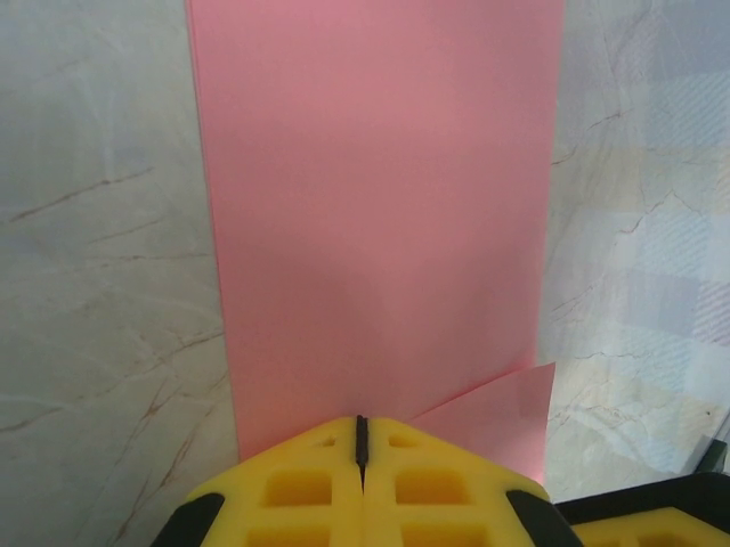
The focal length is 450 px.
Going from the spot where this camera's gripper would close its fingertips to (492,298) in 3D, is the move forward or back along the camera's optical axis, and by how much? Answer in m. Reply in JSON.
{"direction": "forward", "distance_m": 0.029}

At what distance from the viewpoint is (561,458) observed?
0.175 metres

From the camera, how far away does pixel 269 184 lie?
0.238 ft

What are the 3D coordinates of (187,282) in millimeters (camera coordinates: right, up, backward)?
(-25, -1, -66)

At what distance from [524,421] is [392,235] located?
9.0 cm

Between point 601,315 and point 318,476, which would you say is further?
point 601,315

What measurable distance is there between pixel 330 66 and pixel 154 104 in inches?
1.22

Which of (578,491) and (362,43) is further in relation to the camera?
(578,491)

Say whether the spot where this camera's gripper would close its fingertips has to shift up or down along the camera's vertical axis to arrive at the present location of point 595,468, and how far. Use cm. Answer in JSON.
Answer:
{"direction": "down", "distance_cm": 5.5}

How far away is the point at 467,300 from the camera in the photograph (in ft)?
0.375

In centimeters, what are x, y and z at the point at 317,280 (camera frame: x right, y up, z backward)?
(-0.7, -0.1, -8.2)

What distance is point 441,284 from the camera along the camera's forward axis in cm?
10.7

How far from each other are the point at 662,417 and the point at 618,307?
0.138 meters

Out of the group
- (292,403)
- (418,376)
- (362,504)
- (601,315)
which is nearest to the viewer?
(362,504)

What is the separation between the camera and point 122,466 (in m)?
0.064

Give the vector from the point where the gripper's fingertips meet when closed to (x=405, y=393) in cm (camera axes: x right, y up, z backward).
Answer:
(1.0, 0.8, -1.2)

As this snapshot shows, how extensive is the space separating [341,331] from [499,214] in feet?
0.187

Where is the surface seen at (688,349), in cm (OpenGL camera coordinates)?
(21.8, -4.9, -29.2)

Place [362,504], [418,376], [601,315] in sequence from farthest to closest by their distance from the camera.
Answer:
[601,315] → [418,376] → [362,504]

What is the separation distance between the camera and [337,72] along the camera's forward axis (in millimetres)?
77

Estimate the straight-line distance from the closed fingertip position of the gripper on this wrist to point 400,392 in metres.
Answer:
0.016

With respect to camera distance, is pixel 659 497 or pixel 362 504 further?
pixel 659 497

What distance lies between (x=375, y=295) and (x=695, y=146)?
23.0 centimetres

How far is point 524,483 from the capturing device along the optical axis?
65mm

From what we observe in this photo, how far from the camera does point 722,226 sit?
0.301 metres

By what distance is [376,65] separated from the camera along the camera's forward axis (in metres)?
0.083
